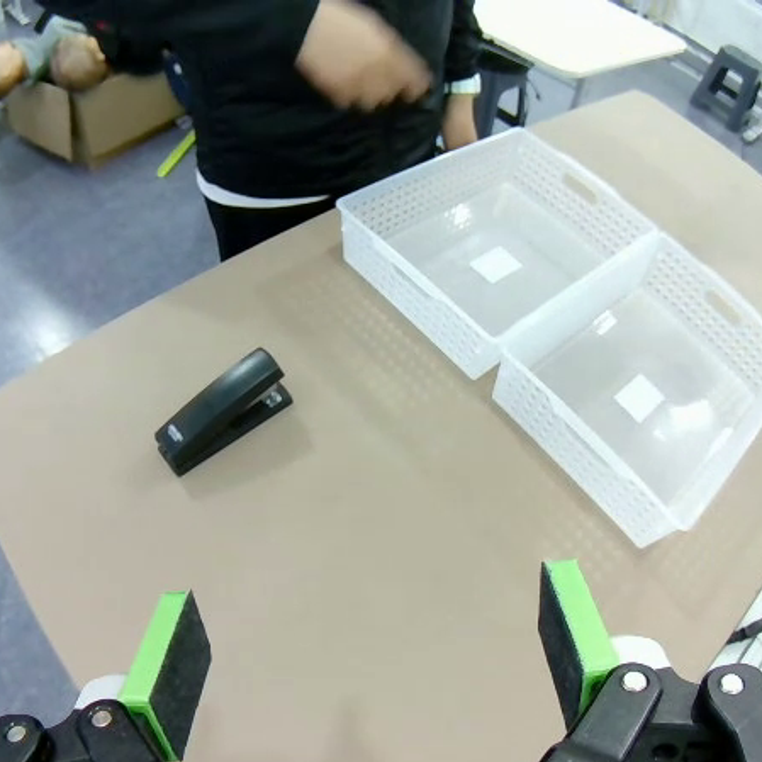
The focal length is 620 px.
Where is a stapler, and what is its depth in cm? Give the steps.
Position in the image: (223, 413)
Endpoints: (159, 451), (282, 371)
Size in the image = √((282 - 159)² + (451 - 371)²) = 147 px
True size ≈ 11.5 cm
Distance from the camera = focal length · true size / size in the image = 620 · 11.5 / 147 = 48.5 cm
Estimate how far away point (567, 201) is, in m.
0.662
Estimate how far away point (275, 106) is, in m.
0.636
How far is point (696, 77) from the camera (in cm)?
296.1
